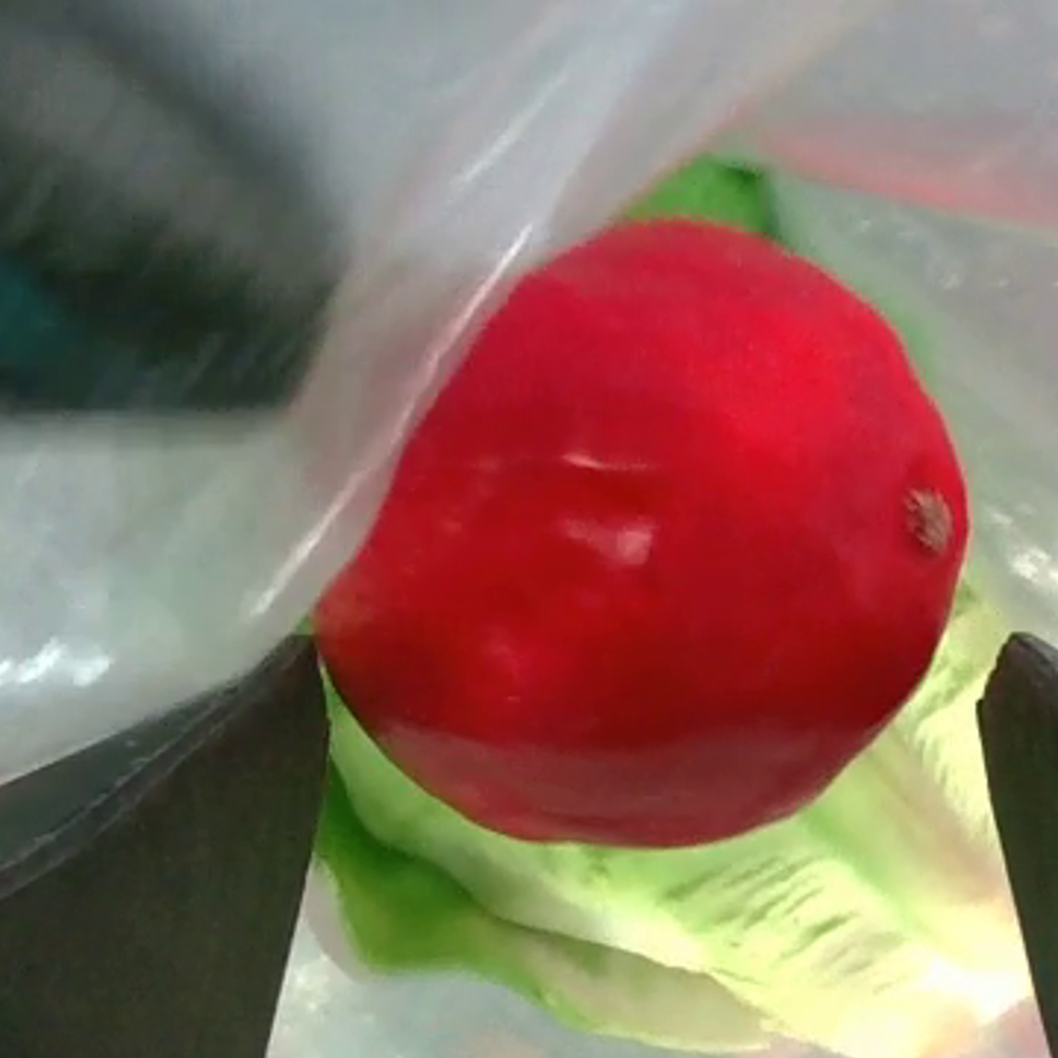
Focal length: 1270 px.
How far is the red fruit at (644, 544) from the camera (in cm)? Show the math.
Actual size ≈ 5.7 cm
Edges: (433, 403), (893, 710)
Apparent size = sqrt((893 - 433)^2 + (710 - 403)^2) = 553 px
Depth = focal length * actual size / apparent size = 1270 * 5.7 / 553 = 13.1 cm
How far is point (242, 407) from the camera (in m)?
0.06
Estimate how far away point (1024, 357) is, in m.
0.38
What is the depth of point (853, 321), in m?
0.14
